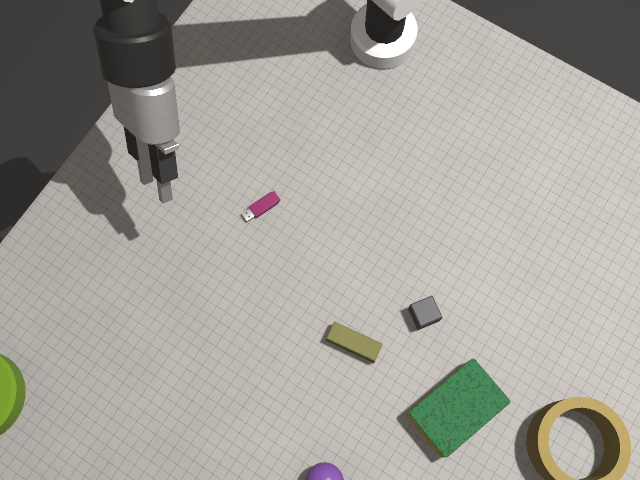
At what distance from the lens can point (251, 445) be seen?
847 mm

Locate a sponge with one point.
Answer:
[458, 408]

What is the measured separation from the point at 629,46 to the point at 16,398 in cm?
162.7

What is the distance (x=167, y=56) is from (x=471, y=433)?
0.506m

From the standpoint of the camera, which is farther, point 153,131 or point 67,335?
point 67,335

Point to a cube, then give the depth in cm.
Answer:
(425, 312), 86.0 cm

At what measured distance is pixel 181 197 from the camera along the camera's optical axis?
3.054 ft

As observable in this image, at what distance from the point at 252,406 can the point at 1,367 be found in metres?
0.285

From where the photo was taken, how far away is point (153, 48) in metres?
0.673

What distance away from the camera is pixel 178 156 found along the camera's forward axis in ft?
3.105

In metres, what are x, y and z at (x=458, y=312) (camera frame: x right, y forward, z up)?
(0.165, 0.888, -0.086)

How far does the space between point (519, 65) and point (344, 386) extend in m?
0.475

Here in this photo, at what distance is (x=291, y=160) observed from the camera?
3.096ft

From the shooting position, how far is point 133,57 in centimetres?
67.0

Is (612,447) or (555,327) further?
(555,327)

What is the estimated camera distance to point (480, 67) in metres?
0.978

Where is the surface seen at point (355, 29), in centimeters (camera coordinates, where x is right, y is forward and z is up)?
(4.5, 95.6, 26.9)

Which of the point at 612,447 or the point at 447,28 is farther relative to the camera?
the point at 447,28

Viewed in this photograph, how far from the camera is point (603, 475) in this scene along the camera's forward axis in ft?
2.616
